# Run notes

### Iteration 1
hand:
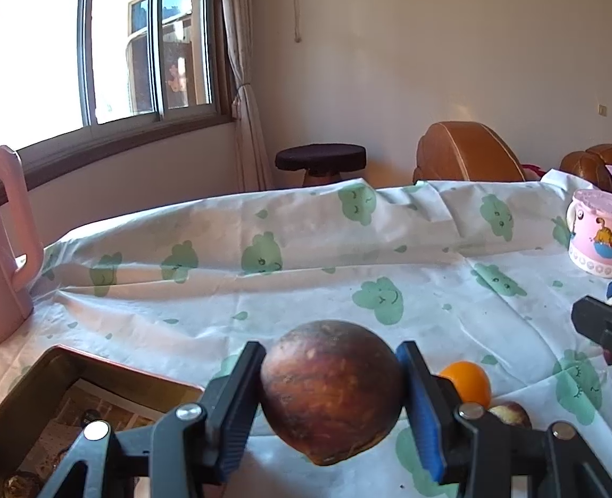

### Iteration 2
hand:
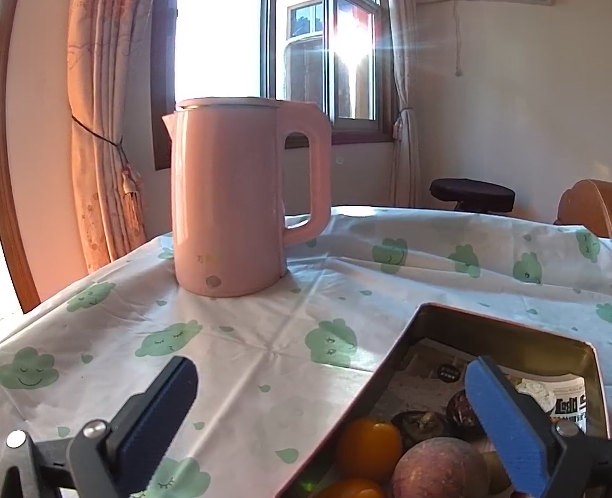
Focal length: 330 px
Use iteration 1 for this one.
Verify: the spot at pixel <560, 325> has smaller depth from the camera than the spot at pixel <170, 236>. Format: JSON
{"result": true}

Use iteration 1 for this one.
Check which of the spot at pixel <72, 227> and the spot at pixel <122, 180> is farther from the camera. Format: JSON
{"result": "spot at pixel <122, 180>"}

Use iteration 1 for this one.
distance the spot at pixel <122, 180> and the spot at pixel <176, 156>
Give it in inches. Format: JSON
{"result_in": 16.6}

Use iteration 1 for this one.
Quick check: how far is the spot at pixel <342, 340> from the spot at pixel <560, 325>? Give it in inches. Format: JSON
{"result_in": 9.3}

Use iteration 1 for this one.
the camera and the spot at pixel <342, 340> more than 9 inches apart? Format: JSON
{"result": false}

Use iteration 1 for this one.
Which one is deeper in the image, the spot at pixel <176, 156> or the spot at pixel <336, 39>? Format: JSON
{"result": "spot at pixel <336, 39>"}

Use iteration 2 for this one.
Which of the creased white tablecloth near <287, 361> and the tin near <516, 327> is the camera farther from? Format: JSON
{"result": "creased white tablecloth"}

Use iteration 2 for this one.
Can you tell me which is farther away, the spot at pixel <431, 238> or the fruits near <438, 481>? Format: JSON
{"result": "spot at pixel <431, 238>"}

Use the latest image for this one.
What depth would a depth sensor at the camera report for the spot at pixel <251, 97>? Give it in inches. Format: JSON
{"result_in": 11.8}

